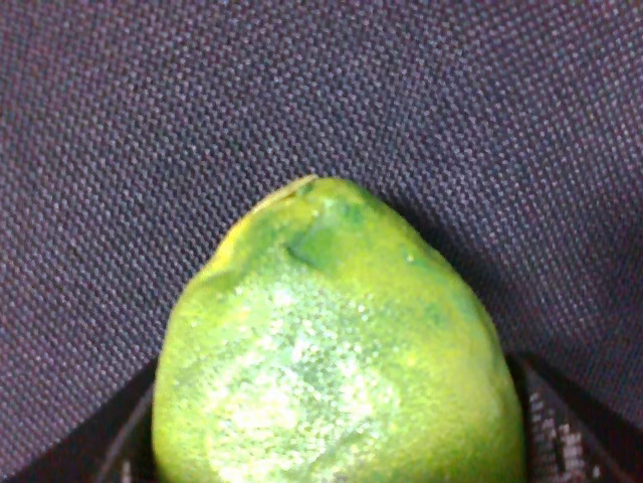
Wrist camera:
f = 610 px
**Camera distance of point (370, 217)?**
Roughly 96 millimeters

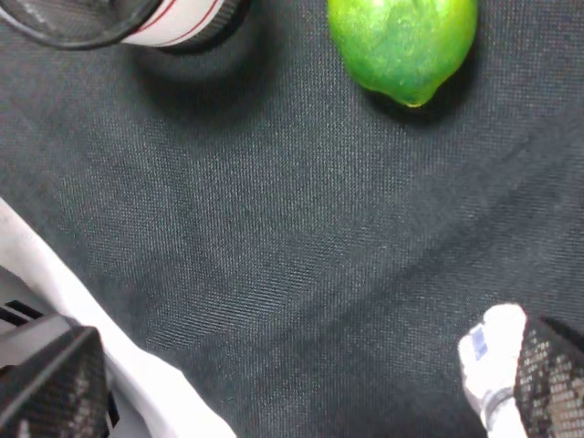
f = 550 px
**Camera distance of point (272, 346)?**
Roughly 323 millimeters

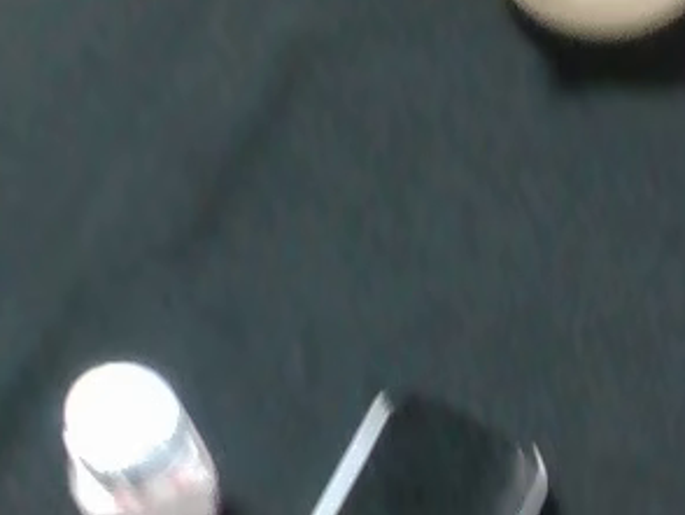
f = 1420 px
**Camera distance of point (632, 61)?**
Roughly 529 millimeters

